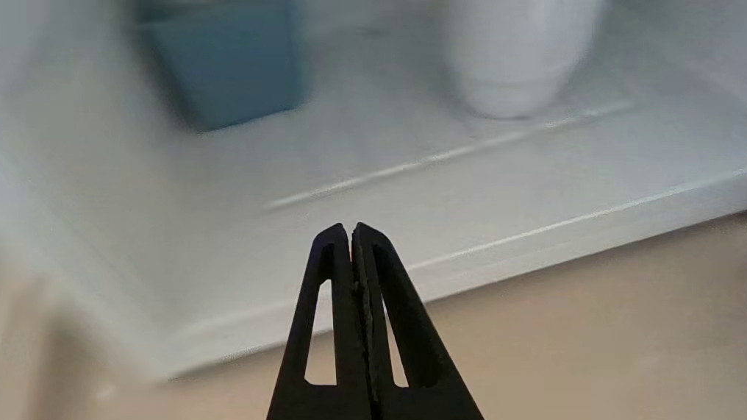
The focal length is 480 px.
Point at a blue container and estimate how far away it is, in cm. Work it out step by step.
Pixel: (225, 46)
Opposite edges: (163, 66), (298, 55)
Apparent size = √((298 - 163)² + (66 - 55)²) = 135 px
Real size ≈ 7.7 cm
Distance from the camera = focal length · real size / apparent size = 480 · 7.7 / 135 = 27.4 cm
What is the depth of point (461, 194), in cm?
25.1
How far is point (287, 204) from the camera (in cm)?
26.8
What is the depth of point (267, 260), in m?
0.250
